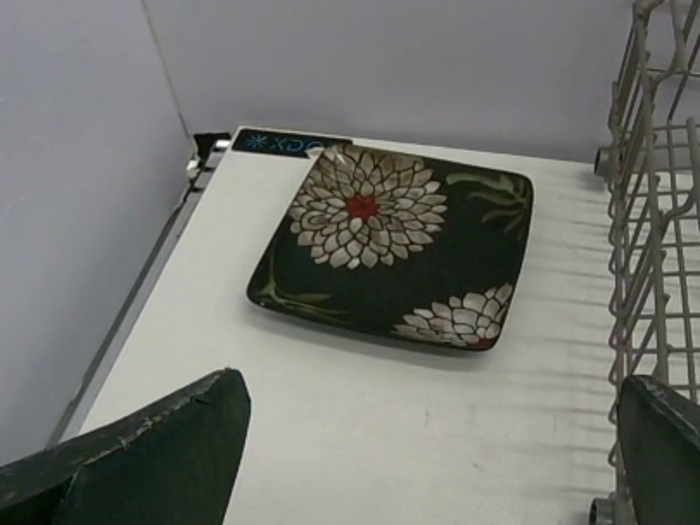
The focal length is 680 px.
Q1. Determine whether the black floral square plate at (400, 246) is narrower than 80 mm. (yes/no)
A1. no

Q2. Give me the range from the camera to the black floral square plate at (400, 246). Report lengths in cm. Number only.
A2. 55.1

